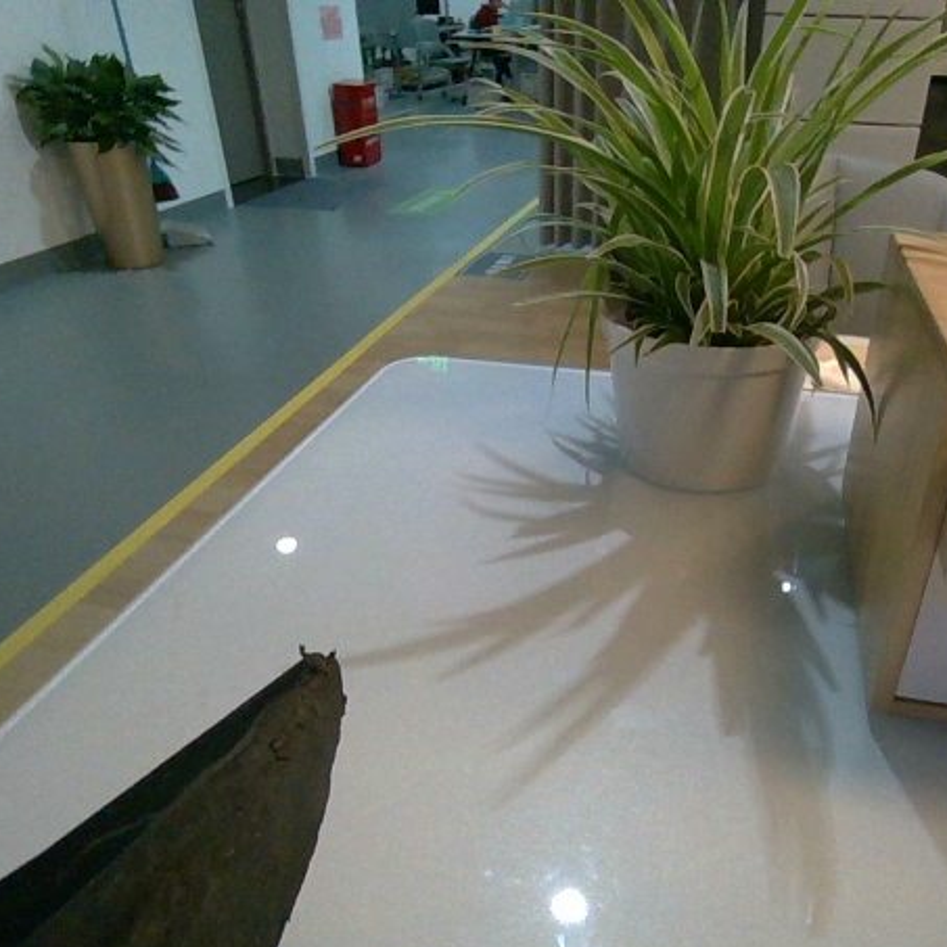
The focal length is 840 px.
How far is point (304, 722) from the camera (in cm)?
8.8
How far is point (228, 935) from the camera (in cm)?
7.6
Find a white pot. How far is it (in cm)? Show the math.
Location: (707, 400)
Edge pixels: (612, 398), (790, 429)
Size in the image = sqrt((790 - 612)^2 + (429 - 398)^2) = 181 px
Physical size: about 14.4 cm
Depth = focal length * physical size / size in the image = 840 * 14.4 / 181 = 66.8 cm
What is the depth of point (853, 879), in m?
0.380
